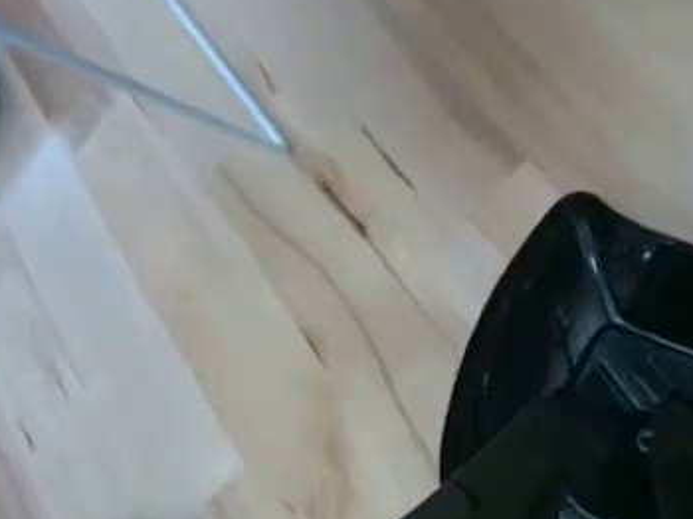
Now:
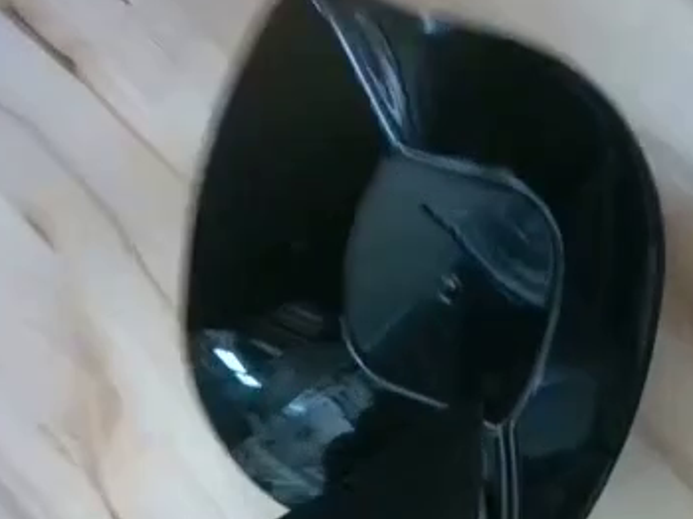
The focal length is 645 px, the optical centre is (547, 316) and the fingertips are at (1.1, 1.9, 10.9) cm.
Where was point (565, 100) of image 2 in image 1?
out of view
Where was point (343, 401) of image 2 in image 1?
out of view
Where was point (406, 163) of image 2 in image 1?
[626, 334]
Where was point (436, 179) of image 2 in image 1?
[648, 348]
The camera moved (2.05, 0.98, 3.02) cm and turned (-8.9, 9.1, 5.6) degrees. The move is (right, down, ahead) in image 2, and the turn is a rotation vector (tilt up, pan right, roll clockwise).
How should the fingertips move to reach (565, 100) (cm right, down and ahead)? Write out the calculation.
Match in image 1: out of view, so can't triangulate
Depth ≈ 11.5 cm
Right of the camera = (x - centre x) × depth / focal length = (565 - 547) × 11.5 / 645 = 0.3 cm
Down from the camera = (y - centre y) × depth / focal length = (100 - 316) × 11.5 / 645 = -3.9 cm
Offset = (right, down, depth) - fingertips = (0.3, -3.9, 11.5) - (1.1, 1.9, 10.9) = (-0.8, -5.8, 0.6) cm
Between the fingers? no
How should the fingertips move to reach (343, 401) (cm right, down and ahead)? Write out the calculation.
Match in image 1: out of view, so can't triangulate
Depth ≈ 12.5 cm
Right of the camera = (x - centre x) × depth / focal length = (343 - 547) × 12.5 / 645 = -4.0 cm
Down from the camera = (y - centre y) × depth / focal length = (401 - 316) × 12.5 / 645 = 1.6 cm
Offset = (right, down, depth) - fingertips = (-4.0, 1.6, 12.5) - (1.1, 1.9, 10.9) = (-5.1, -0.3, 1.6) cm
Between the fingers? no
